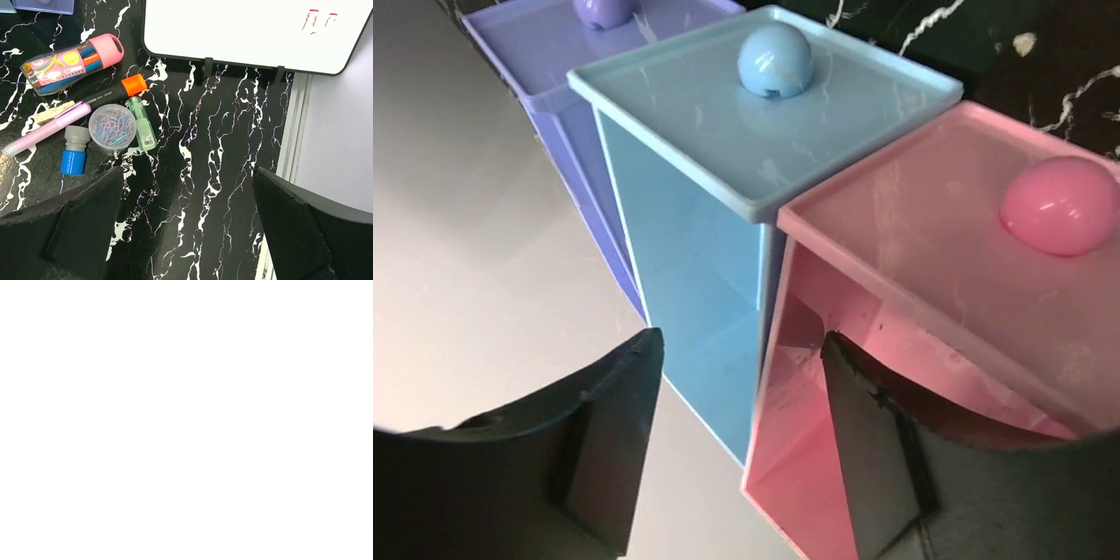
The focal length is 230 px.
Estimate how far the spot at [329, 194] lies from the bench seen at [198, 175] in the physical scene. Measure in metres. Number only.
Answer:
0.244
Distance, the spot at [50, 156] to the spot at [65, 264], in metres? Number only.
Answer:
0.275
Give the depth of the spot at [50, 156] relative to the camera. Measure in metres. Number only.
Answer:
0.313
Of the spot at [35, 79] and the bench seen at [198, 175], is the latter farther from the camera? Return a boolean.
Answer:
true
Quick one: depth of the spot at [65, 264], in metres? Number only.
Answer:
0.082
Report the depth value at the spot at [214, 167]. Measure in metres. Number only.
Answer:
0.386
